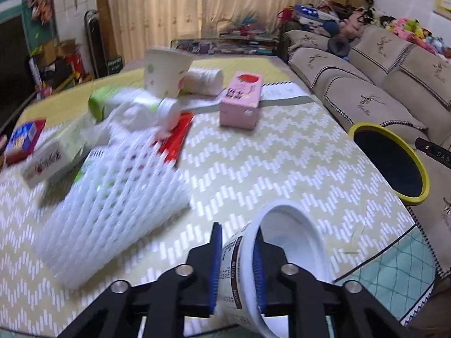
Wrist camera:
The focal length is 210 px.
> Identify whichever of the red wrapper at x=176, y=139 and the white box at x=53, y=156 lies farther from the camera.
The farther one is the red wrapper.
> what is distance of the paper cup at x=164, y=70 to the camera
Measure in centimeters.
I'd say 27.4cm.
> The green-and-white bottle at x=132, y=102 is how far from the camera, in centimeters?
Around 20.7cm.
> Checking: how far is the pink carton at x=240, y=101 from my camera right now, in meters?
It's about 0.273m away.
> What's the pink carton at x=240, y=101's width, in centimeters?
Around 5.2cm, I'd say.
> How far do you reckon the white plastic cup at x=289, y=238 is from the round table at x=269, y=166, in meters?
I'd say 0.114m.
